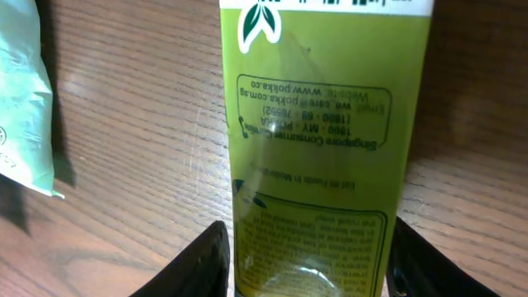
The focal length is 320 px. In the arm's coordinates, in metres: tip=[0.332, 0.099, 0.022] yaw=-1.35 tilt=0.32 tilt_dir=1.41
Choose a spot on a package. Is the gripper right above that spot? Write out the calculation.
Package: pixel (19, 90)
Where the gripper would land: (296, 245)
Error right in the image ≈ -0.137 m
Error up in the image ≈ 0.035 m
Image right, in the arm's axes = (cos(yaw), sin(yaw)) = (cos(-1.35), sin(-1.35)) = (0.219, -0.976)
Image up, in the arm's axes = (-sin(yaw), cos(yaw)) = (0.976, 0.219)
Move = error right × image right + error up × image up = -0.137 × (0.219, -0.976) + 0.035 × (0.976, 0.219) = (0.004, 0.141) m
Goal = tip + move = (0.332, 0.099) + (0.004, 0.141) = (0.336, 0.240) m
Distance to move = √(0.004² + 0.141²) = 0.141 m
Lined up (within 0.02 m)? 0.141 ≥ 0.02, so no
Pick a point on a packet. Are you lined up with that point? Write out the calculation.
Packet: pixel (324, 15)
Where the gripper would land: (296, 245)
Error right in the image ≈ 0.011 m
Error up in the image ≈ 0.064 m
Image right, in the arm's axes = (cos(yaw), sin(yaw)) = (cos(-1.35), sin(-1.35)) = (0.219, -0.976)
Image up, in the arm's axes = (-sin(yaw), cos(yaw)) = (0.976, 0.219)
Move = error right × image right + error up × image up = 0.011 × (0.219, -0.976) + 0.064 × (0.976, 0.219) = (0.065, 0.003) m
Goal = tip + move = (0.332, 0.099) + (0.065, 0.003) = (0.397, 0.102) m
Distance to move = √(0.065² + 0.003²) = 0.065 m
Lined up (within 0.02 m)? 0.065 ≥ 0.02, so no
